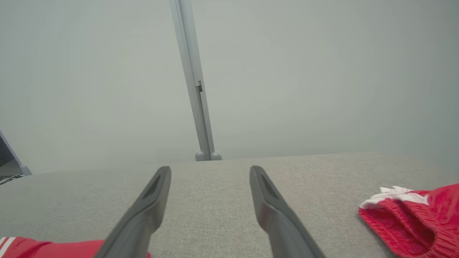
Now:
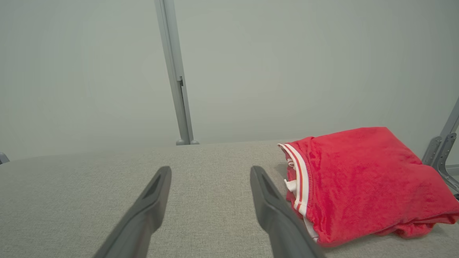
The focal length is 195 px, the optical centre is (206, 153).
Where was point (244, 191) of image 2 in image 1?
hidden
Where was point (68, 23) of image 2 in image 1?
[81, 30]
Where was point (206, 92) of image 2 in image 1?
[229, 98]
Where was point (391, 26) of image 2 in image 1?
out of view
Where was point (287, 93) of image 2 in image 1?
[328, 95]
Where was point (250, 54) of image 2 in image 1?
[281, 50]
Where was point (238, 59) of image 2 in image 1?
[267, 58]
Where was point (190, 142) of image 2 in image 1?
[211, 155]
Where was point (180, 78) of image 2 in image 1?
[199, 83]
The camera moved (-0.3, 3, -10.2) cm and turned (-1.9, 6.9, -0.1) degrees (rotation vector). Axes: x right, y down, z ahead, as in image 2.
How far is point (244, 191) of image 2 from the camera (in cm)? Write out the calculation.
In image 1: hidden, so can't triangulate
Depth ≈ 33.4 cm
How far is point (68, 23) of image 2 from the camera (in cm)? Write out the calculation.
In image 1: (81, 30)
Lens distortion: small
Without the rotation = (81, 30) rotated by (1.9, -6.9, 0.1) degrees = (42, 8)
Disparity in x = 42 − 68 = -26 px
Pixels from centre = 42 − 206 = -164 px
Depth = (focal length × move right − pixels from centre × move ahead) / disparity = (195 × (-0.3) − (-164) × (-10.2)) / (-26) = (-58.5 − 1672.8) / (-26) = -1731.3 / (-26) = 66.6 cm
